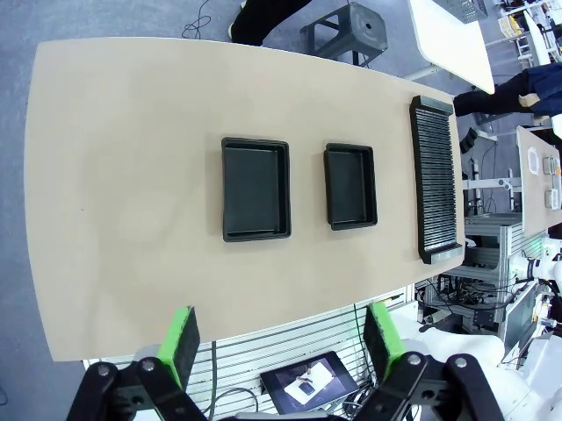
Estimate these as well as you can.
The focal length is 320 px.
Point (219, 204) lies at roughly 584 mm from the camera.
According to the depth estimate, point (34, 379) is 1021 mm from the camera.
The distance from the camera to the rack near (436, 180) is 860 mm.
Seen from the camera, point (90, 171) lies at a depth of 471 mm.
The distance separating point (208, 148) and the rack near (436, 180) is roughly 663 mm.
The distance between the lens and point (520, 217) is 1653 mm.
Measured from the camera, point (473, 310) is 1638 mm away.
